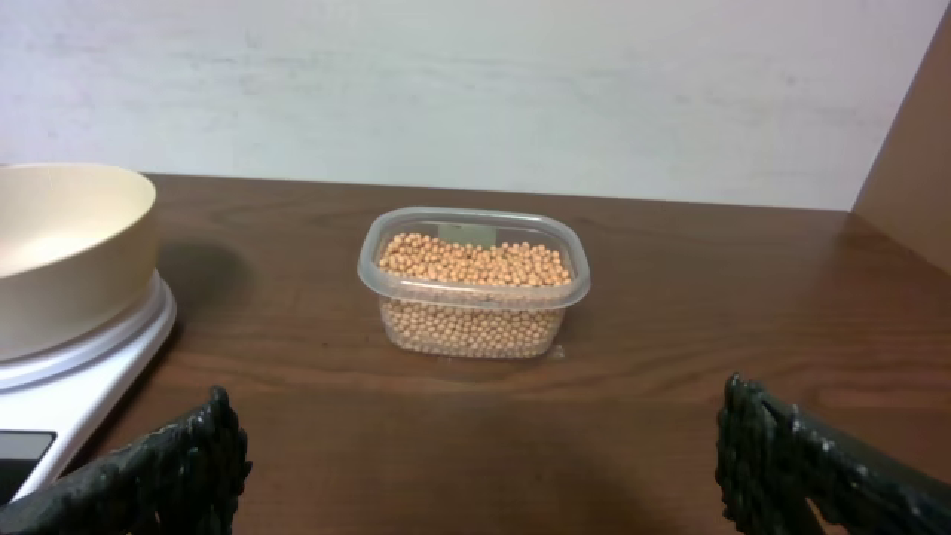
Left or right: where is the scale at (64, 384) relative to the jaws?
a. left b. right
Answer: a.
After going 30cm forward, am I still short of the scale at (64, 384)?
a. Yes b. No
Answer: b.
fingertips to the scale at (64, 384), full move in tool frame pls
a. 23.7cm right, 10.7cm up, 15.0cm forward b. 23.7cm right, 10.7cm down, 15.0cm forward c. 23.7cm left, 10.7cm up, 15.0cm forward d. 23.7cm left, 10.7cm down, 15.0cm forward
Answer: d.
